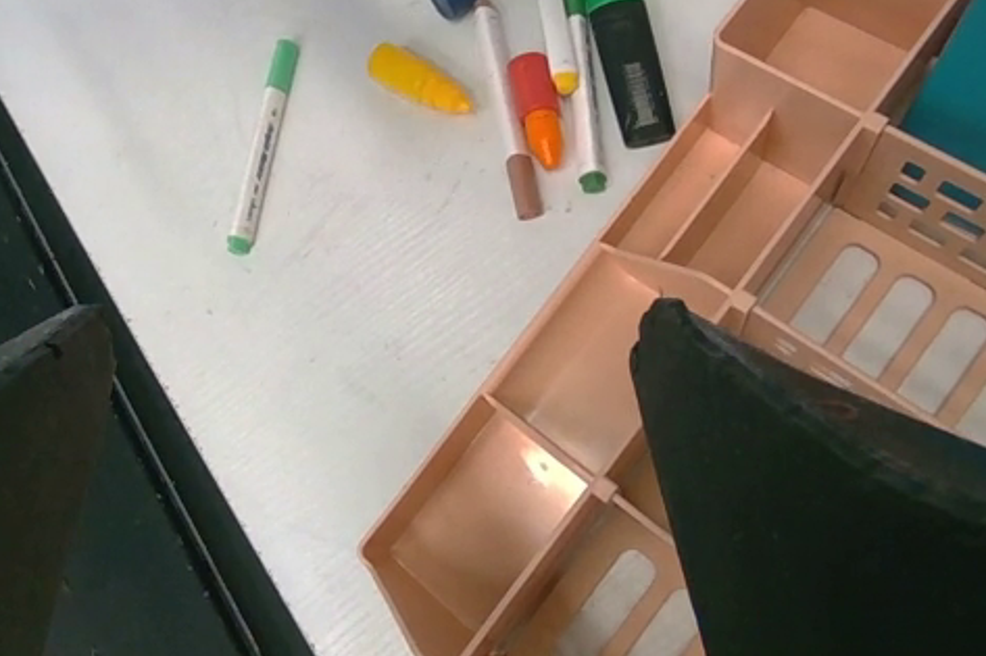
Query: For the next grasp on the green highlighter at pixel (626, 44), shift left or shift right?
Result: Looks like right.
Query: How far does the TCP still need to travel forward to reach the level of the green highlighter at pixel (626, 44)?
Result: 26cm forward.
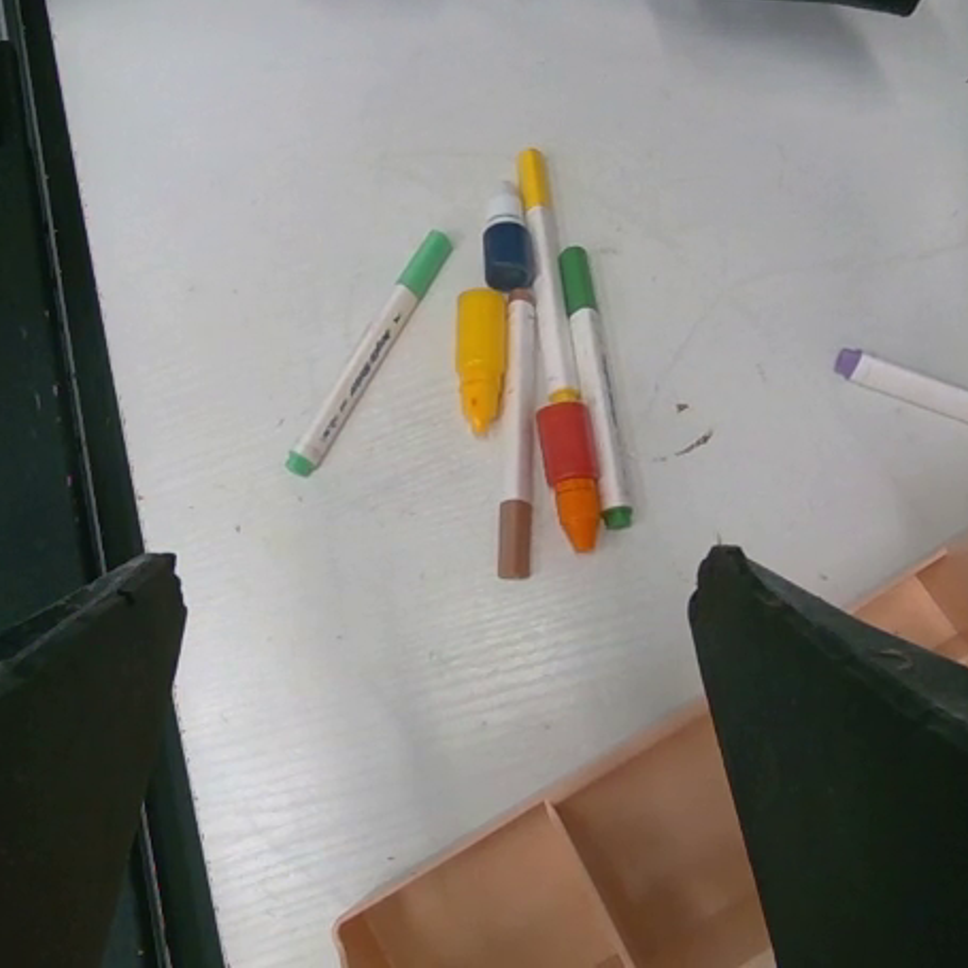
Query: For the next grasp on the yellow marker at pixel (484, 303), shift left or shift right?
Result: Looks like right.
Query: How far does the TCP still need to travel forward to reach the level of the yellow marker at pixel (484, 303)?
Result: 22cm forward.
